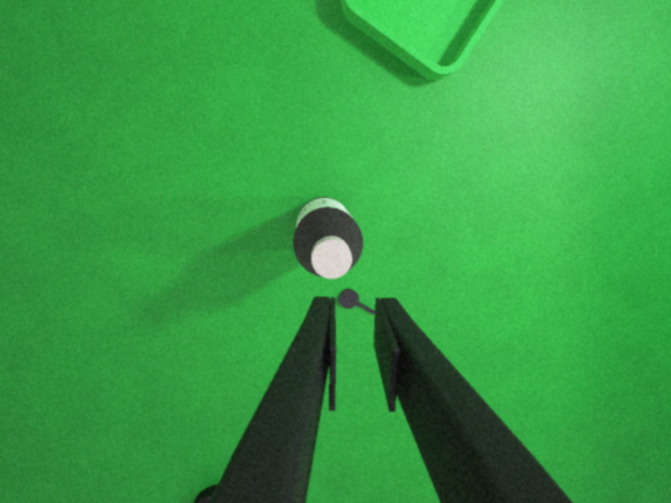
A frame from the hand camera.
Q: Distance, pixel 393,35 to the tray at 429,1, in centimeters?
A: Around 6.4 centimeters, point to point.
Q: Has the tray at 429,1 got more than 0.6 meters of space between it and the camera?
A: Nope.
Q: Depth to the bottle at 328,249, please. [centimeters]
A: Approximately 25.2 centimeters.
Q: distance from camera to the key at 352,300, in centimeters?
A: About 43.9 centimeters.
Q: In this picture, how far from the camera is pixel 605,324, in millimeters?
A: The depth is 479 millimeters.
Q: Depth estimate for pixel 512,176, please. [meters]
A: It's 0.418 meters away.
